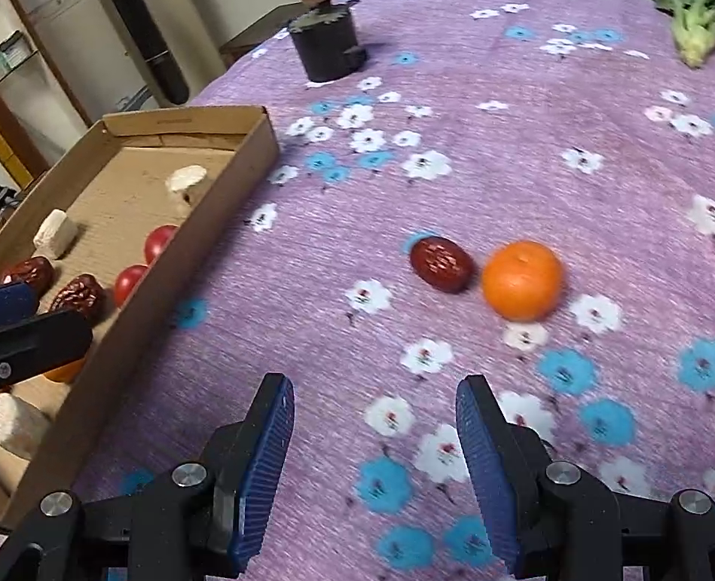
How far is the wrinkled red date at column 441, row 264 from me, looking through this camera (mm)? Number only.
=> 196
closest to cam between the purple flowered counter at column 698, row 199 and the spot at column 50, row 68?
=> purple flowered counter at column 698, row 199
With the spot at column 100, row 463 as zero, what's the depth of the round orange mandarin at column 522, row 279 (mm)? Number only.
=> -30
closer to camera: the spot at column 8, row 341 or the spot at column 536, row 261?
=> spot at column 8, row 341
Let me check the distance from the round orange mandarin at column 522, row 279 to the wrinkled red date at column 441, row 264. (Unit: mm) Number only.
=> 38
